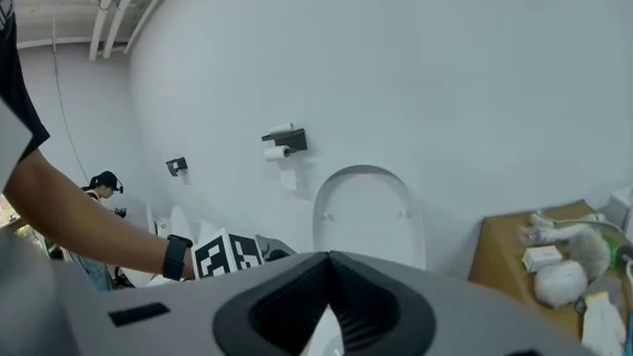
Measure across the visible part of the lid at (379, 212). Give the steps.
Physical size ≈ 34.6 cm
Edges: (315, 202), (421, 220)
Size in the image = √((421 − 315)² + (220 − 202)²) = 108 px
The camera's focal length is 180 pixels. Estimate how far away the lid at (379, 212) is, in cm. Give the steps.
Distance = focal length × physical size / size in the image = 180 × 34.6 / 108 = 57.7 cm
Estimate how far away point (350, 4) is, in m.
0.556
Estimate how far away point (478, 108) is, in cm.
51.0
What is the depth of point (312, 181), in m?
0.833
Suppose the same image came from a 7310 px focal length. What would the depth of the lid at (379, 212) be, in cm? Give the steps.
Distance = focal length × physical size / size in the image = 7310 × 34.6 / 108 = 2341.9 cm
